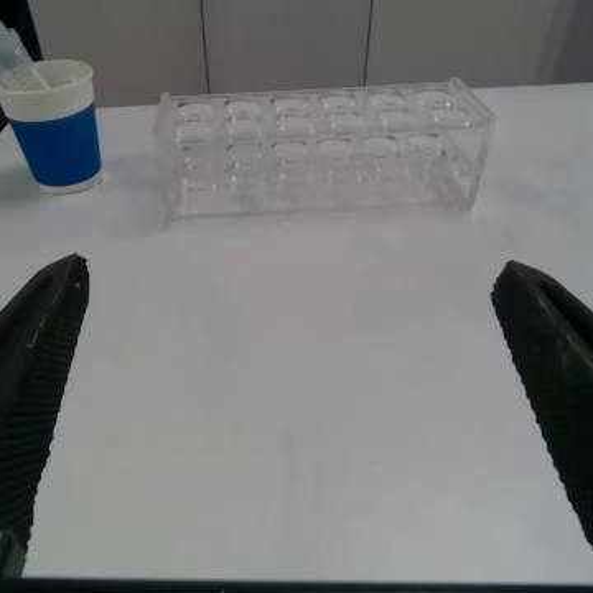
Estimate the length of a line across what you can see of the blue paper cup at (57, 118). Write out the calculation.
Physical size: about 10.7 cm
Edge pixels: (36, 65), (86, 189)
Size in pixels = sqrt((86 - 36)^2 + (189 - 65)^2) = 134 px
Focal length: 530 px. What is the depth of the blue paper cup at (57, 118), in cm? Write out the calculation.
Distance from the camera = focal length * physical size / size in pixels = 530 * 10.7 / 134 = 42.3 cm
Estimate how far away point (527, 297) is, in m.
0.105
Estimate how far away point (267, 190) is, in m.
0.409
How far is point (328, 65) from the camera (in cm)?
132.2
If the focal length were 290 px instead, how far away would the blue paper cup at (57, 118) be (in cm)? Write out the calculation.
Distance from the camera = focal length * physical size / size in pixels = 290 * 10.7 / 134 = 23.2 cm
